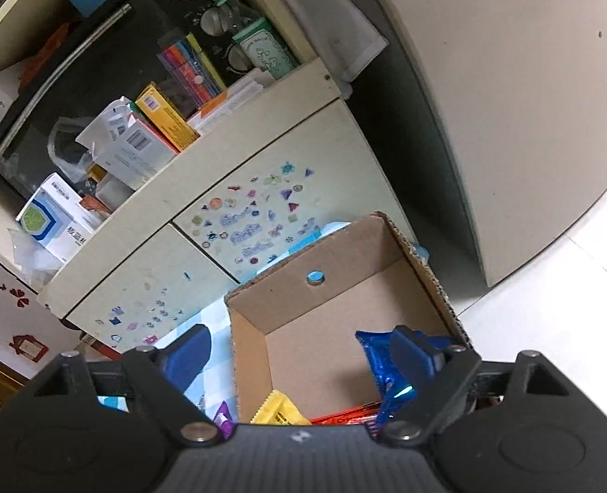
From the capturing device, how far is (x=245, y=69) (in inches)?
16.16

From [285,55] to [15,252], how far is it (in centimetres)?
49.7

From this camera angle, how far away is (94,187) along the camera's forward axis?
16.05 inches

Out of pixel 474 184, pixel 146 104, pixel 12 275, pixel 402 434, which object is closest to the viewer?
pixel 402 434

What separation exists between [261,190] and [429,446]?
401 mm

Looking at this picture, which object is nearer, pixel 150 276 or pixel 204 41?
pixel 204 41

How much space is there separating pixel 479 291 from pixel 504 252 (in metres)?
0.107

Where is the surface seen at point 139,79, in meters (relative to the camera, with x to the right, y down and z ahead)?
(-0.219, -0.225, 0.386)

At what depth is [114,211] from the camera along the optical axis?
16.21 inches

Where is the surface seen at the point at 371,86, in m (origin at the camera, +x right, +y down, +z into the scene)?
(0.099, -0.233, 0.458)

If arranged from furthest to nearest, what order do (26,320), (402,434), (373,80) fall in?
(26,320), (373,80), (402,434)

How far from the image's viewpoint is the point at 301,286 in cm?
36.5

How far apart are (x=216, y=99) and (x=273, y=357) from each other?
312mm

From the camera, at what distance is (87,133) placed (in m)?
0.317

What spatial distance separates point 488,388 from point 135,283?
479 millimetres

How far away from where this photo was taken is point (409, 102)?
40.2 cm

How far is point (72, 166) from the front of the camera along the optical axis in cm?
42.1

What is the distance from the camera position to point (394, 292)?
0.338 m

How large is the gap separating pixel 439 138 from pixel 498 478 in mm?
407

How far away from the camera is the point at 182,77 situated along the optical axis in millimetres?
391

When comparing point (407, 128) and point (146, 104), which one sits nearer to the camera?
point (146, 104)

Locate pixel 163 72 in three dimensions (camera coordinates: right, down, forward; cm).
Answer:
(-18.4, -22.9, 38.6)

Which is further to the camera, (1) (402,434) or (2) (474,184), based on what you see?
(2) (474,184)
